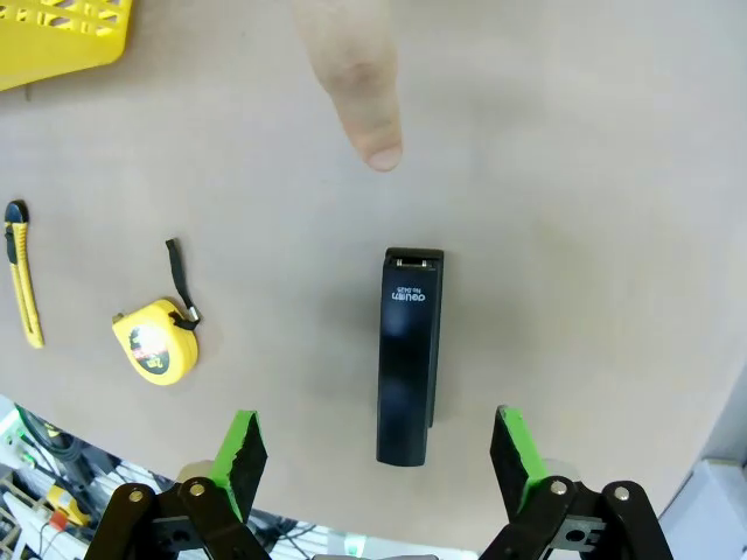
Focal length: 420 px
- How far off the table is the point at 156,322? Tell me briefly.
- It's 2.3 cm up.
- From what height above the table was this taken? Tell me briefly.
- It's 23.3 cm up.
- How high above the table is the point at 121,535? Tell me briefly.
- Its height is 19.1 cm.
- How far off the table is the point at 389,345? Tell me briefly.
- It's 4.5 cm up.
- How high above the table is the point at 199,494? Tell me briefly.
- Its height is 16.9 cm.
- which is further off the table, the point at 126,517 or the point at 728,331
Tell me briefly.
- It's the point at 126,517.
